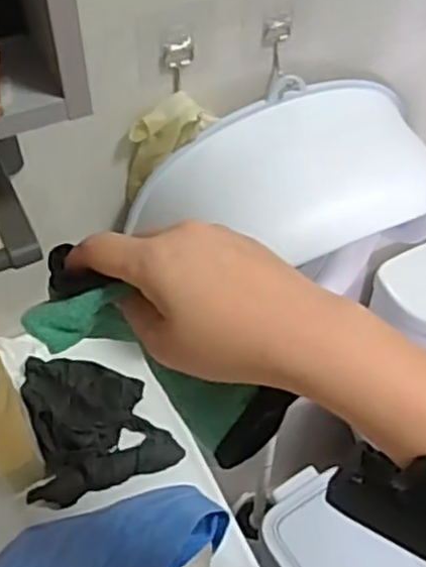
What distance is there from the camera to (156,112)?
58.9cm

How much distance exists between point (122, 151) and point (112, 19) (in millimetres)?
125

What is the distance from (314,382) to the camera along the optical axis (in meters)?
0.309

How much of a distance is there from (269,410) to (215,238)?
9.2 centimetres

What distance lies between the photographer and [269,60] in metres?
0.621

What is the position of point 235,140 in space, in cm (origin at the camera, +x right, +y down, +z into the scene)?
(2.0, -12.6, 62.3)

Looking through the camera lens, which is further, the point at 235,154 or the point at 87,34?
the point at 235,154

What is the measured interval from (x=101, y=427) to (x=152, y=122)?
286 mm

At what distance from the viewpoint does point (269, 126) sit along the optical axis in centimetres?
63.1

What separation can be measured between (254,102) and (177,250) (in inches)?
12.98

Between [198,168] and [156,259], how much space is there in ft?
1.009

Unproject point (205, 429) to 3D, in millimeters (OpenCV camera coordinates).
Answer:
(-4, 74, 371)

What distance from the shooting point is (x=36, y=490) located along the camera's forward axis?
642 mm

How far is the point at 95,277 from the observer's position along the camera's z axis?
1.201ft

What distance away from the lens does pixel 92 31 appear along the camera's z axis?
1.779 ft

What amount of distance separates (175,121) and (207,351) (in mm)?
320

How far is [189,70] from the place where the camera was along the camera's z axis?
0.588 meters

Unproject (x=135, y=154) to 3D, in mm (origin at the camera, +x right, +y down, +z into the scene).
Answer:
(-68, -114, 632)

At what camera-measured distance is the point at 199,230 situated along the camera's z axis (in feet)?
1.139

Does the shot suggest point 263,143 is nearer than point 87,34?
No
